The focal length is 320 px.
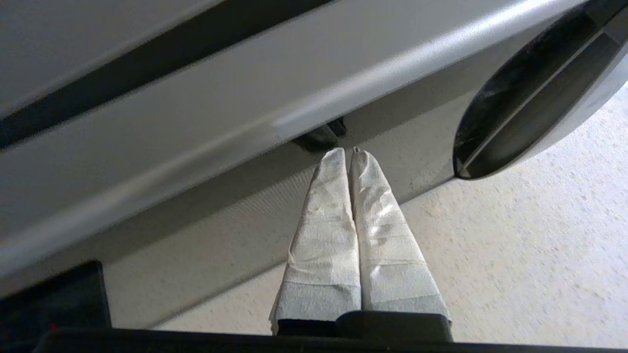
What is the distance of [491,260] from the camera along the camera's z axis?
1.084 ft

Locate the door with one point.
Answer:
[245, 97]

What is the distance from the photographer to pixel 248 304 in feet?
1.114

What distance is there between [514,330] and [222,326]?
0.296 m

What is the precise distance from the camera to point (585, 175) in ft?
1.145

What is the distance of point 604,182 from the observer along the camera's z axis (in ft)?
1.129

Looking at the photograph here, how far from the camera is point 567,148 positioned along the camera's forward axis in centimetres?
36.0

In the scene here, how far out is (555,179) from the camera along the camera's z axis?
0.351 meters

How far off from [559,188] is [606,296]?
113mm

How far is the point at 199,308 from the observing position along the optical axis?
34.5 cm

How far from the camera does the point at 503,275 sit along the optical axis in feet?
1.064

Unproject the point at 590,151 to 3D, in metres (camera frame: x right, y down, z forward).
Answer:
(0.313, -0.033, 0.357)

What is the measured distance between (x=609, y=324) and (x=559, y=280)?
0.052 metres

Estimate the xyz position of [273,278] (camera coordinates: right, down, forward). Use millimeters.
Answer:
(-47, 107, 344)
